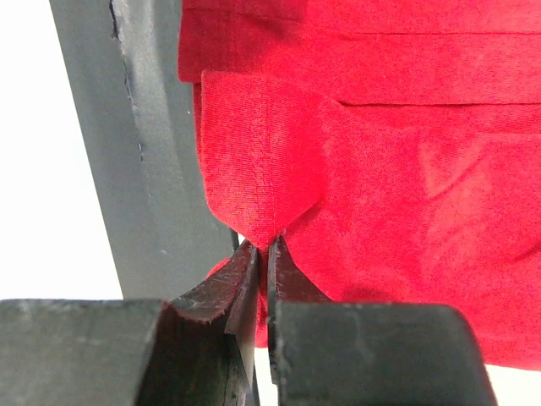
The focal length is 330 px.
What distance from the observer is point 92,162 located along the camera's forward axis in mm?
250

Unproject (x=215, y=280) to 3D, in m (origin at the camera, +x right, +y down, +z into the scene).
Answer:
(-0.017, 0.022, 0.093)

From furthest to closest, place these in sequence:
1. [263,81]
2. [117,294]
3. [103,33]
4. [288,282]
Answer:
1. [117,294]
2. [103,33]
3. [263,81]
4. [288,282]

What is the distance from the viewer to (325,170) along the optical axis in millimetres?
155

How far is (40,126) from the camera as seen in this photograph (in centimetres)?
26.2

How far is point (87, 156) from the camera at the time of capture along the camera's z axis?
25.0 centimetres

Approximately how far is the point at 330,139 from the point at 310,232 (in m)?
0.05

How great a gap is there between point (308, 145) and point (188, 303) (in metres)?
0.09

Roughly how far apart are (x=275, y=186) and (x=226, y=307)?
0.200 ft

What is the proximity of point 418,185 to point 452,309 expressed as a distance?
0.14m

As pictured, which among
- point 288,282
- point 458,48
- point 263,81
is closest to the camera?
point 288,282

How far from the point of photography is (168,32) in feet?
0.65

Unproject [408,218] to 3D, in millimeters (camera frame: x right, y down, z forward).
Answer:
(66, 9, 167)

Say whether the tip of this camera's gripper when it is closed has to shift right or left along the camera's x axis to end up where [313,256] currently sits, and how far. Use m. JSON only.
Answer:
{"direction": "right", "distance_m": 0.024}

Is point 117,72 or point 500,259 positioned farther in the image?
point 117,72

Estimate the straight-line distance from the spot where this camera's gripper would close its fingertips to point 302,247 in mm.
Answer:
24

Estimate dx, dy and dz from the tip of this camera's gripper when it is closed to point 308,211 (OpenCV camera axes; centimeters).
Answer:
(2.0, -1.4, 0.9)

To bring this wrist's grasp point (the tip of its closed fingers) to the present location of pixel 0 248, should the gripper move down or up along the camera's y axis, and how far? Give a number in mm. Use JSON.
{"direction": "down", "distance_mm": 30}

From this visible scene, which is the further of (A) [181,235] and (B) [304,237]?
(A) [181,235]

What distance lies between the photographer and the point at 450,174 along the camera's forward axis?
0.16m

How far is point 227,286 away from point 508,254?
0.457 feet

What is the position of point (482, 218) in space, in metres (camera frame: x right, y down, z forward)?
(0.098, 0.008, 0.157)

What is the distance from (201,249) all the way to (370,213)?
0.13 meters

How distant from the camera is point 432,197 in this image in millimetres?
161

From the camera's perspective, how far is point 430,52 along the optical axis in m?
0.15

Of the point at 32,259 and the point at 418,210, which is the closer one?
the point at 418,210

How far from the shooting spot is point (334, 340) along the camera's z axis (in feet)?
0.10
